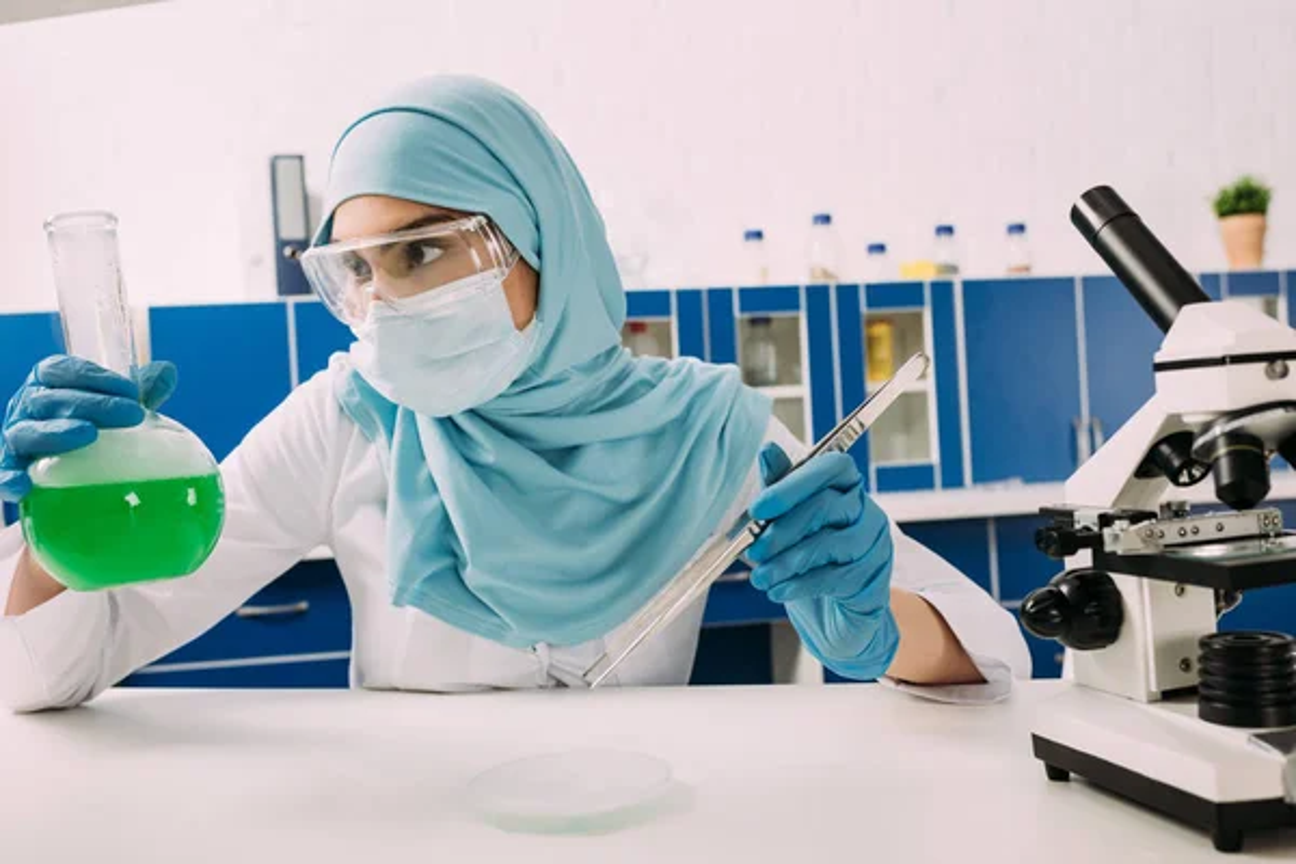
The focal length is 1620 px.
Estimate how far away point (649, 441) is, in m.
1.225
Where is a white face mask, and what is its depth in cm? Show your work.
Location: (446, 346)
Edge pixels: (355, 363), (538, 329)
Apparent size = √((538 - 355)² + (363 - 329)²) = 186 px
True size ≈ 13.0 cm
Depth = focal length · true size / apparent size = 1620 · 13.0 / 186 = 113.2 cm
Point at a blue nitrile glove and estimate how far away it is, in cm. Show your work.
Location: (828, 560)
Edge pixels: (772, 443), (867, 679)
Apparent size = √((867 - 772)² + (679 - 443)²) = 254 px
True size ≈ 14.4 cm
Depth = focal length · true size / apparent size = 1620 · 14.4 / 254 = 91.8 cm
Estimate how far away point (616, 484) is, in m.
1.196
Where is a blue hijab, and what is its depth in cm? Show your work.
Location: (567, 422)
Edge pixels: (450, 76), (605, 633)
Apparent size = √((605 - 450)² + (633 - 76)²) = 578 px
True size ≈ 42.0 cm
Depth = focal length · true size / apparent size = 1620 · 42.0 / 578 = 117.7 cm
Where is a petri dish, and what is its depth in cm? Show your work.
Location: (571, 791)
Edge pixels: (469, 800), (672, 785)
Apparent size = √((672 - 469)² + (800 - 785)²) = 204 px
True size ≈ 10.6 cm
Depth = focal length · true size / apparent size = 1620 · 10.6 / 204 = 84.2 cm
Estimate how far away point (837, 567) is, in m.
0.922
